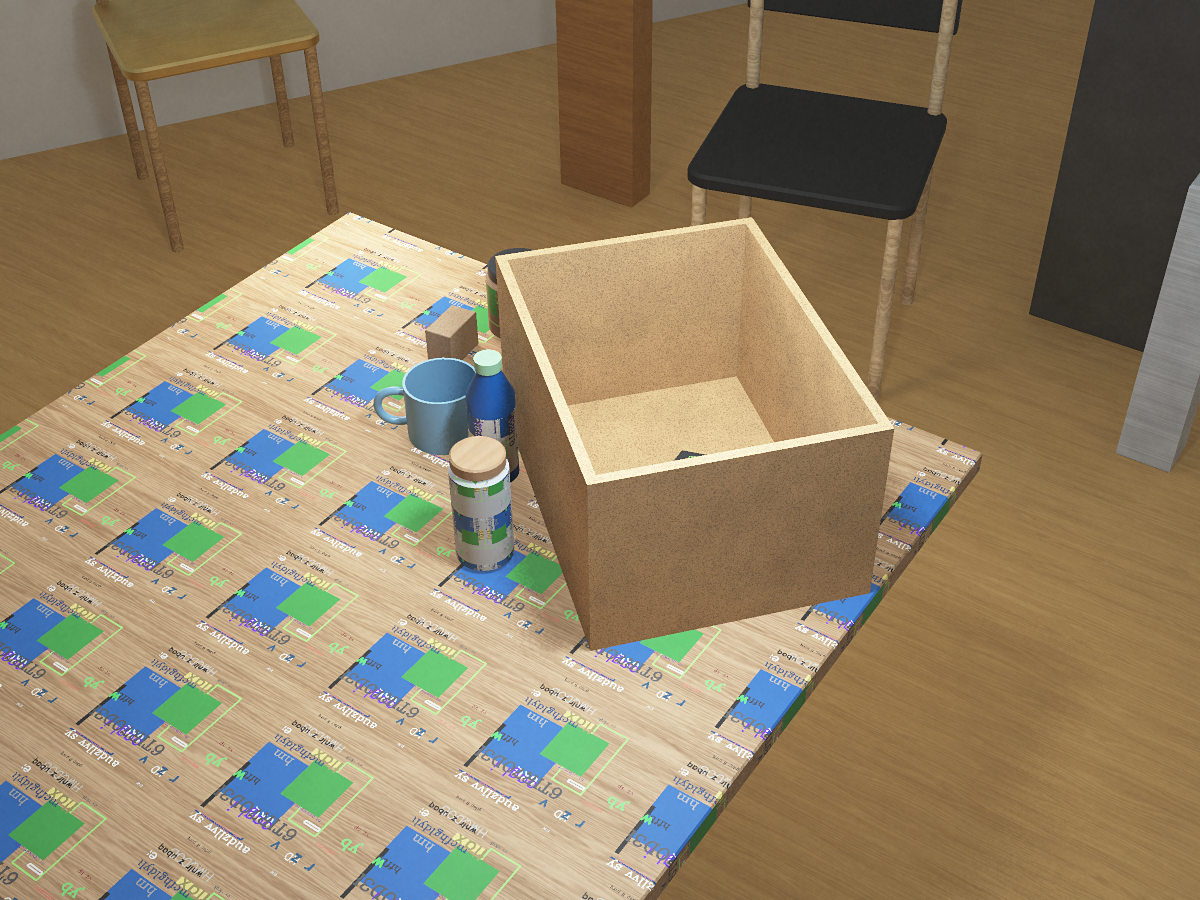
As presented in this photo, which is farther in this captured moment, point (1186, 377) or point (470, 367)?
point (1186, 377)

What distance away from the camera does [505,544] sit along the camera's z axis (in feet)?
5.112

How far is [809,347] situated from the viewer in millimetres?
1558

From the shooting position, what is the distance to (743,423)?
1758 mm

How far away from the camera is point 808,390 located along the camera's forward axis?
1.584 metres

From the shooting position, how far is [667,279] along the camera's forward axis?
67.34 inches

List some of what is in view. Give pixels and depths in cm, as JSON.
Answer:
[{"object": "jar", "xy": [481, 503], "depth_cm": 150.6}, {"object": "bottle", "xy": [493, 406], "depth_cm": 160.8}]

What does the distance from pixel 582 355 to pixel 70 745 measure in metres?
0.707

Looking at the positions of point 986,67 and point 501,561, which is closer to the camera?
point 501,561

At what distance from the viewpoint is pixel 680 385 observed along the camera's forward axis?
181.5 cm

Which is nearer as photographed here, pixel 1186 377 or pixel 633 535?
pixel 633 535

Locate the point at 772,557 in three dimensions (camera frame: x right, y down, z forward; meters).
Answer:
(0.171, 0.106, 1.470)

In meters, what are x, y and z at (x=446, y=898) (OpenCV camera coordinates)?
(-0.131, 0.383, 1.269)

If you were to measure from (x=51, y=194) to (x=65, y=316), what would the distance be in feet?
1.858

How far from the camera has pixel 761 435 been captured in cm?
174.0

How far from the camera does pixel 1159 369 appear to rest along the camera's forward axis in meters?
2.732

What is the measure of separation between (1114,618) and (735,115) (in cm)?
122.8

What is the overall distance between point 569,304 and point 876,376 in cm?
140.4
